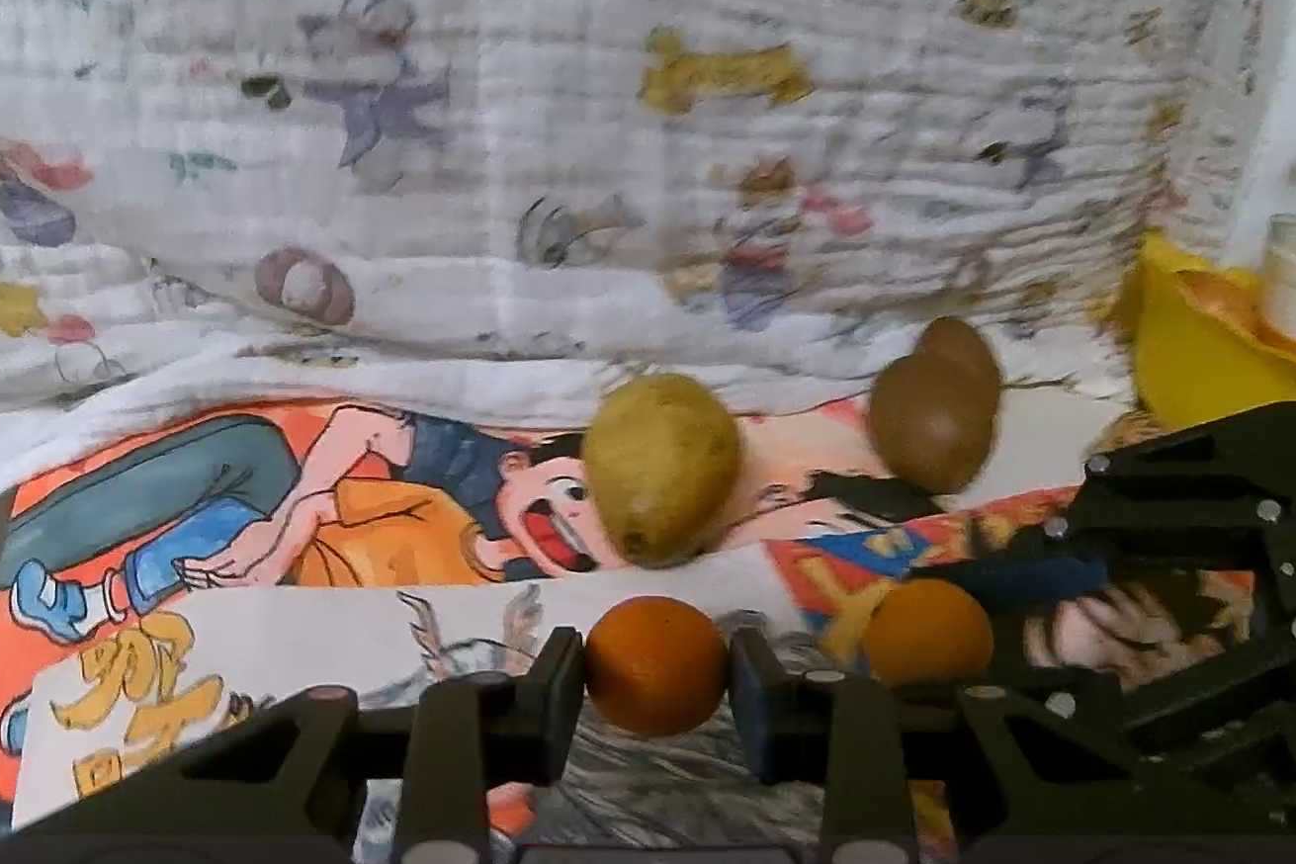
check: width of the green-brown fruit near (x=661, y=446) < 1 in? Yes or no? No.
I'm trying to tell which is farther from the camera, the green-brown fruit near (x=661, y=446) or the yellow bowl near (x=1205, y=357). The yellow bowl.
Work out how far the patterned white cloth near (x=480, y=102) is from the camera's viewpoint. 8.6 in.
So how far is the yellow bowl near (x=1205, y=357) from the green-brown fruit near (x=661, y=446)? 13.0 in.
